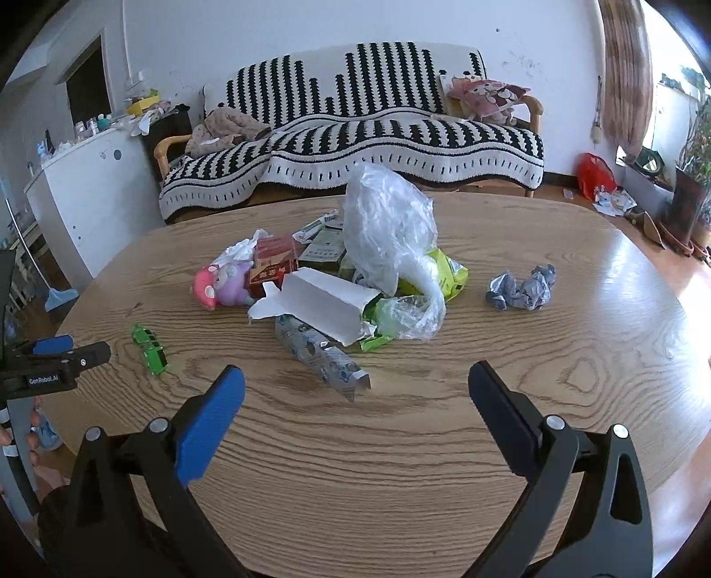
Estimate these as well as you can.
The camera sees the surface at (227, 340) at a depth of 26.3 centimetres.
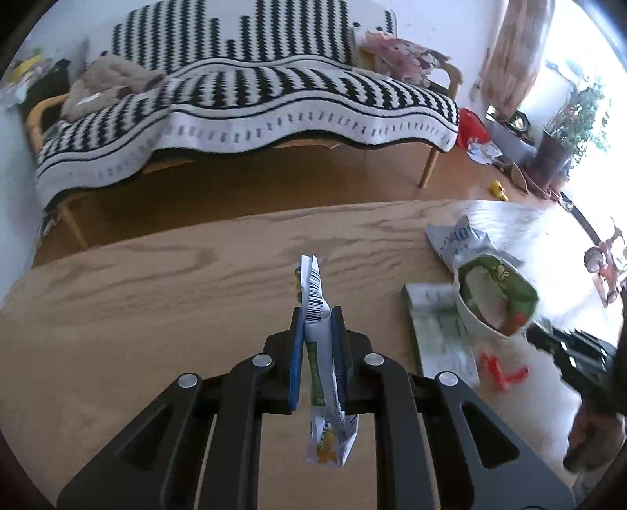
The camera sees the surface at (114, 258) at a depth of 19.9 centimetres.
